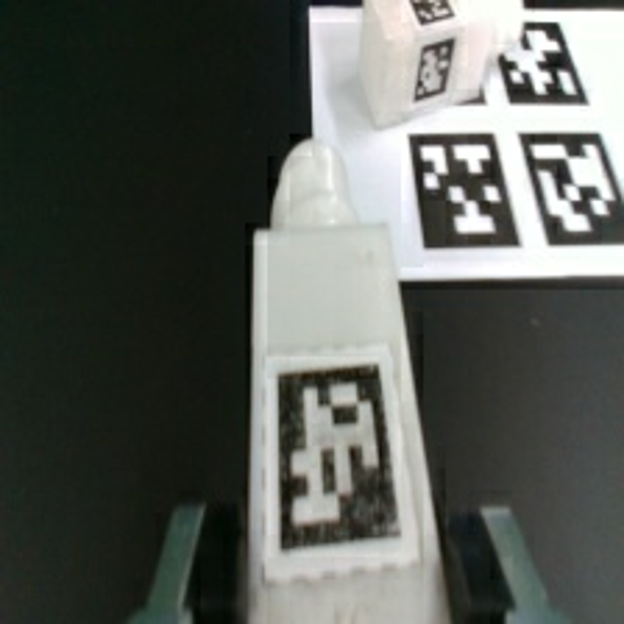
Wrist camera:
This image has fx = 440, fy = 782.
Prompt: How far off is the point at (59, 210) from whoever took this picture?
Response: 21.3 cm.

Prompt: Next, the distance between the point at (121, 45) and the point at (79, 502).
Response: 16.4 cm.

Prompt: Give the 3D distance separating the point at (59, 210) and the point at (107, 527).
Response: 10.1 cm.

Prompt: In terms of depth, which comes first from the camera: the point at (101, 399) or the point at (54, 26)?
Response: The point at (101, 399).

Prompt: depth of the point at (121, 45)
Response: 26.2 cm.

